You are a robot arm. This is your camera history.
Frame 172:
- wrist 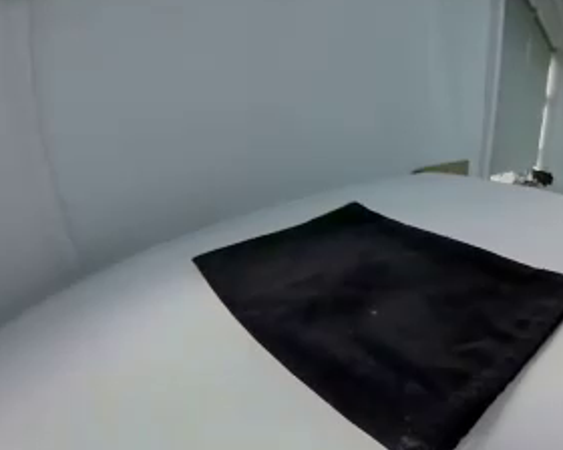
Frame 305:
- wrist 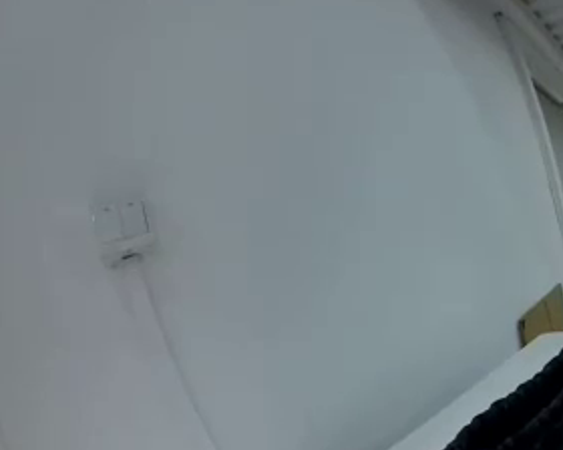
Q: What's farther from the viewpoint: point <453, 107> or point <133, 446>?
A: point <453, 107>
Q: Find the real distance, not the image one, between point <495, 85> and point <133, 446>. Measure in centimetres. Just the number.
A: 177.9
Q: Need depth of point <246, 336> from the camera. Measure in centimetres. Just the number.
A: 51.5
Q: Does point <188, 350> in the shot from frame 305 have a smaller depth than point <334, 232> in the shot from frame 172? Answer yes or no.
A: no
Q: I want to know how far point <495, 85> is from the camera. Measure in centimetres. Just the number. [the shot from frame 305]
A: 122.4
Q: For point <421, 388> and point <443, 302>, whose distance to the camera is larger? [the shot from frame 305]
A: point <443, 302>
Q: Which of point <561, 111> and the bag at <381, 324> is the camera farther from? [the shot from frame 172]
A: point <561, 111>
